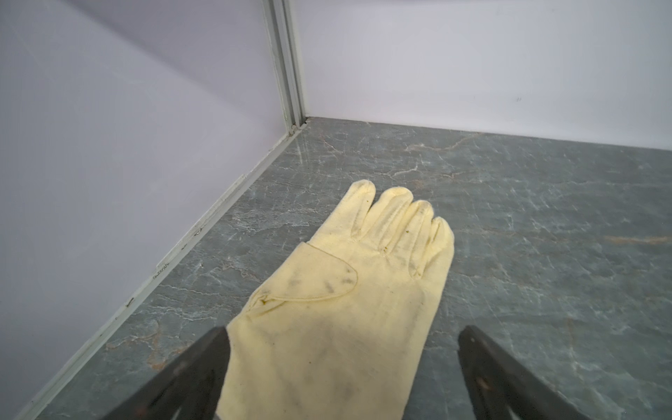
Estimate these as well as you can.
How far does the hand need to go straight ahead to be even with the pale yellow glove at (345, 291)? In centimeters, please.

8.9 cm.

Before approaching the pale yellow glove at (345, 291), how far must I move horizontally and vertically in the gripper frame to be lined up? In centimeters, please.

0.6 cm to the right, 6.5 cm down.

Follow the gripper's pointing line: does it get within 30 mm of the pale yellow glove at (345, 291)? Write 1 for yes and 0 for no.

0

